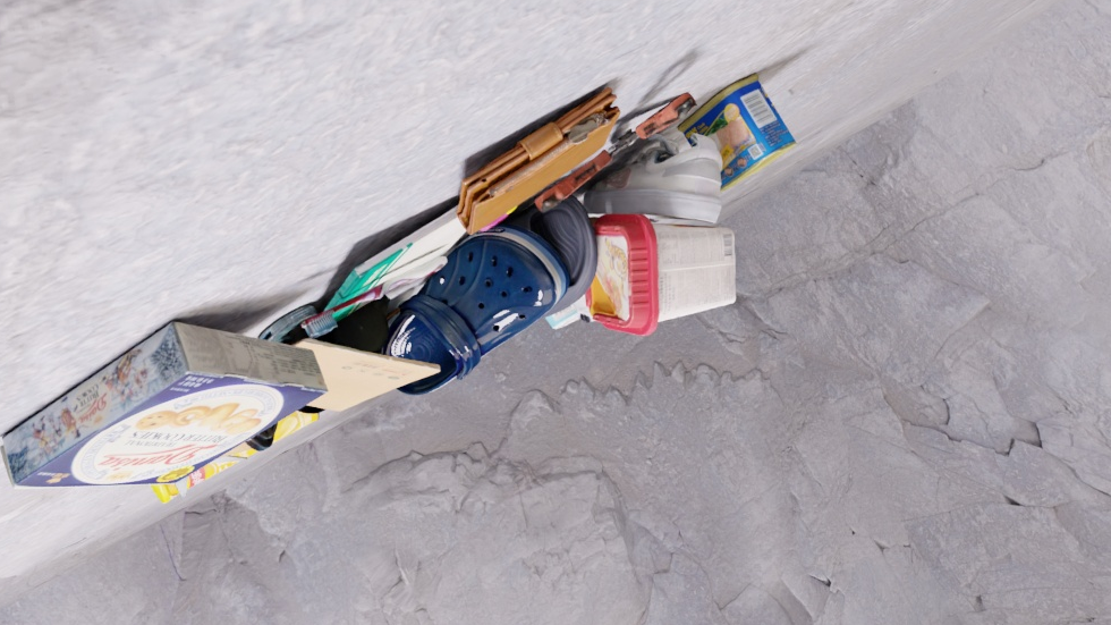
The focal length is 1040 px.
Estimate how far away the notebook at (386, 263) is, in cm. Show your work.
Opposite edges: (324, 312), (464, 227)
Actual size across the line of sight ≈ 14.4 cm
Size in the image = √((464 - 324)² + (312 - 227)²) = 164 px
Distance from the camera = focal length × actual size / size in the image = 1040 × 14.4 / 164 = 91.3 cm
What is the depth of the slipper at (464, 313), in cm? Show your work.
Opposite edges: (398, 390), (562, 263)
Actual size across the line of sight ≈ 20.2 cm
Size in the image = √((562 - 398)² + (390 - 263)²) = 207 px
Distance from the camera = focal length × actual size / size in the image = 1040 × 20.2 / 207 = 101.5 cm
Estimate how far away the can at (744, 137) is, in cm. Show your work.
Opposite edges: (678, 128), (759, 75)
Actual size across the line of sight ≈ 10.1 cm
Size in the image = √((759 - 678)² + (128 - 75)²) = 97 px
Distance from the camera = focal length × actual size / size in the image = 1040 × 10.1 / 97 = 108.3 cm
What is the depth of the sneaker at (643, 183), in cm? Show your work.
Opposite edges: (584, 194), (721, 206)
Actual size across the line of sight ≈ 14.6 cm
Size in the image = √((721 - 584)² + (206 - 194)²) = 138 px
Distance from the camera = focal length × actual size / size in the image = 1040 × 14.6 / 138 = 110.0 cm
